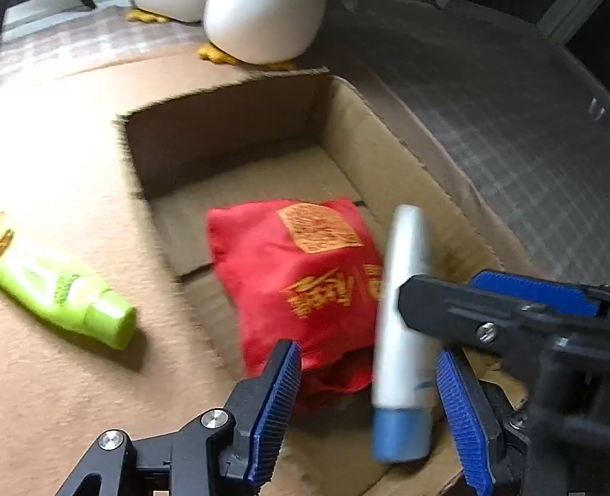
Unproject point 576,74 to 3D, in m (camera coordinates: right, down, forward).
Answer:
(0.909, -0.621, 0.901)

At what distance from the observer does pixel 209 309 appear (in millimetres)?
213

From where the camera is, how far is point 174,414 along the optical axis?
0.588 feet

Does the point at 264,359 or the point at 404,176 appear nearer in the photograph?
the point at 264,359

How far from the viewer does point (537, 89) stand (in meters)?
0.597

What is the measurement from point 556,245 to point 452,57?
36.7 centimetres

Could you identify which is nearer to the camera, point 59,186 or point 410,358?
point 410,358

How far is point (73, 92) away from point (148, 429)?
290mm

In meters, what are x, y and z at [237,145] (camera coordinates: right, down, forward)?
(-0.053, -0.077, 0.270)

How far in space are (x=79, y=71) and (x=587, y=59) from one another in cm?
151.9

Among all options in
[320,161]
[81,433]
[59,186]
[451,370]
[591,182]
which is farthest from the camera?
[591,182]

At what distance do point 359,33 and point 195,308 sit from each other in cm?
44.5

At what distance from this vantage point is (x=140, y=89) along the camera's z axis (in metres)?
0.291

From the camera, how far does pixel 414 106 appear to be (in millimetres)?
392

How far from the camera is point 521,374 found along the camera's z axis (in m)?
0.073

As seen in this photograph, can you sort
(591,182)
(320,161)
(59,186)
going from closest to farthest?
1. (59,186)
2. (320,161)
3. (591,182)

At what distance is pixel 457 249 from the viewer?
0.232 metres

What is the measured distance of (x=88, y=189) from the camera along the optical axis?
0.759ft

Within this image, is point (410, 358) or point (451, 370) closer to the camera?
point (451, 370)

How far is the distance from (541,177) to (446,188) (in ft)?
0.662

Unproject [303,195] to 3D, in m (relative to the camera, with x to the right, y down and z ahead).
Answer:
(-0.001, -0.038, 0.269)

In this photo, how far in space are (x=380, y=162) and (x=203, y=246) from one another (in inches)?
5.45

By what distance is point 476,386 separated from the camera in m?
0.084
